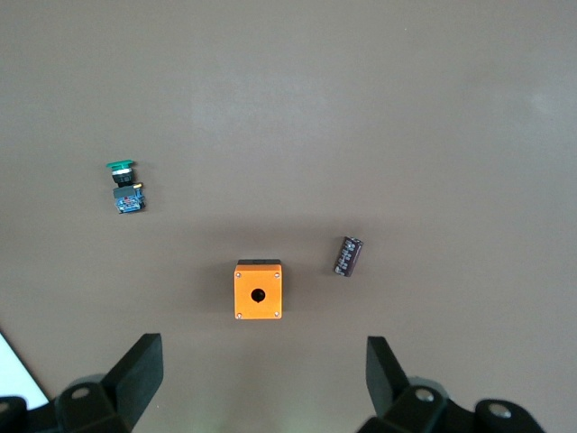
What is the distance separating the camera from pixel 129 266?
0.58 metres

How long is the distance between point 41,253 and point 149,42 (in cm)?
37.9

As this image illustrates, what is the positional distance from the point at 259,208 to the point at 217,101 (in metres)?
0.18

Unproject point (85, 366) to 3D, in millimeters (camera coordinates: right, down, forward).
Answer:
(-361, 262, 607)

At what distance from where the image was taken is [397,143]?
56.7cm

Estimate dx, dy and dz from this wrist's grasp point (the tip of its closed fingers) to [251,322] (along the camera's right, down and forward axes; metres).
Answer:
(-0.058, 0.123, 0.445)

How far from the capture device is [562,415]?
67.5cm

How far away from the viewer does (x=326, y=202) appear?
578 mm

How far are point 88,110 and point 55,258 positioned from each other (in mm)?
248

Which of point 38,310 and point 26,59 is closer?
point 26,59

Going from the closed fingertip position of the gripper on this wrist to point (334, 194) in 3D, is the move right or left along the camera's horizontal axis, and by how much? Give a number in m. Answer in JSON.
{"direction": "right", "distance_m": 0.082}

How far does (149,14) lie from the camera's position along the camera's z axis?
514mm

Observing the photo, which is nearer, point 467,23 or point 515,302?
point 467,23

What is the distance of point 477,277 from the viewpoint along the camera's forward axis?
61.6 centimetres

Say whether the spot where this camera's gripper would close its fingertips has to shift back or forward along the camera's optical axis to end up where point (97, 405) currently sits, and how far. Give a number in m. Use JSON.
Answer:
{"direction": "back", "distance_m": 0.061}

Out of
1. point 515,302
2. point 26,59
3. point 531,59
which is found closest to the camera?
point 26,59

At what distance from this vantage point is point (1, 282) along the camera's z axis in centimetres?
57.3

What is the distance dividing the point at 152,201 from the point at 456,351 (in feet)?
1.97

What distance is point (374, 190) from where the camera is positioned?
1.899 ft

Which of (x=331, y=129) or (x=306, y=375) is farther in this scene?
(x=306, y=375)

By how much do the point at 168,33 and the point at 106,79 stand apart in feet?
0.38

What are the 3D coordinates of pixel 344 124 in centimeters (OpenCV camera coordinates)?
(8.6, -15.0, 55.7)

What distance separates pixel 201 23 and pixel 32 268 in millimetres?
479

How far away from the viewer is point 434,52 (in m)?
0.55

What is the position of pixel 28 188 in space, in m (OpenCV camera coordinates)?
(-0.417, -0.046, 0.549)

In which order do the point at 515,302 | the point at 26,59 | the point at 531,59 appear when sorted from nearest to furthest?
the point at 26,59 < the point at 531,59 < the point at 515,302

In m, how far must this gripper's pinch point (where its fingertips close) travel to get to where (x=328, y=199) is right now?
0.43
